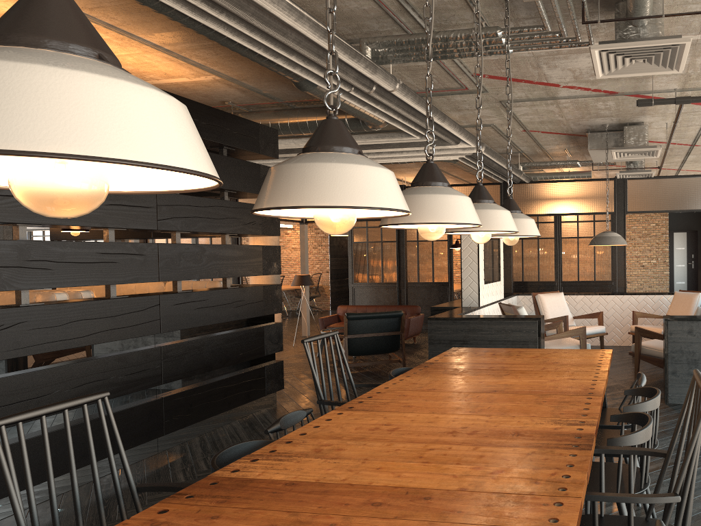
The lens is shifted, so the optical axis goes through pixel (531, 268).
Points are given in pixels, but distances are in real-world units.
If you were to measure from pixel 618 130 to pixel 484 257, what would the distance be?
2500 mm

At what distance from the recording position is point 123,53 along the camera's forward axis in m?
4.50

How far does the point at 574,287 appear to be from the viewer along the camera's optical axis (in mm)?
10861

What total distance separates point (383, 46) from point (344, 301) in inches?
538

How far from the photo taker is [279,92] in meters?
5.65

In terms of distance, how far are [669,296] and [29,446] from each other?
748 cm

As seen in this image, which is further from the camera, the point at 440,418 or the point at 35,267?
the point at 35,267

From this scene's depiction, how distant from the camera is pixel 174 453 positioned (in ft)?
14.1

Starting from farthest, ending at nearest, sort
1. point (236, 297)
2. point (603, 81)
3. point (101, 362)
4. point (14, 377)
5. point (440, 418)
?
1. point (603, 81)
2. point (236, 297)
3. point (101, 362)
4. point (14, 377)
5. point (440, 418)

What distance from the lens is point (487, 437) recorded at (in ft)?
6.78

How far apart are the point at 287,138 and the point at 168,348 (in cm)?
414

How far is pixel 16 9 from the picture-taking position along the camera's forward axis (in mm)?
660

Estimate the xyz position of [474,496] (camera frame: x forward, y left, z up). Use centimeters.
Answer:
(156, 15, -63)

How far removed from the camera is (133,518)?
1.47 meters

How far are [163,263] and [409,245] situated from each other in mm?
7151

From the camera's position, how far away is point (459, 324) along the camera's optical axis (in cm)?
581

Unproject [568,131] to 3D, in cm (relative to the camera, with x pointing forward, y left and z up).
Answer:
(768, -50, 184)

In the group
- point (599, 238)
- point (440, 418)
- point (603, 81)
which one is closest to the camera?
point (440, 418)

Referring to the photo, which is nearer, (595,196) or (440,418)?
(440,418)

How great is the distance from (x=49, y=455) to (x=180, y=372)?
3.10m

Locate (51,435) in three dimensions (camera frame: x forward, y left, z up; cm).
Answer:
(346, 291, -102)

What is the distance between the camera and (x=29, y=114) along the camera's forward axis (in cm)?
57

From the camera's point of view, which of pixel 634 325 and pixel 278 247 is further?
pixel 634 325
